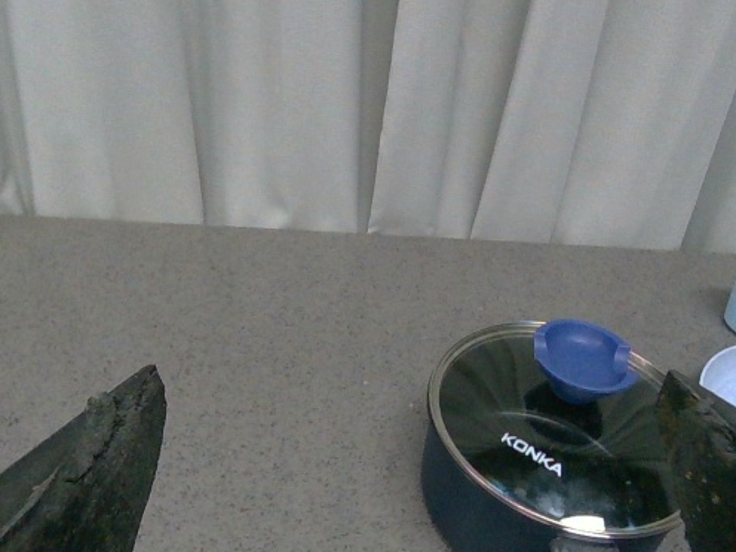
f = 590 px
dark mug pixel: not found
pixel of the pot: [502, 502]
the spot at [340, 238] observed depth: 70.7cm
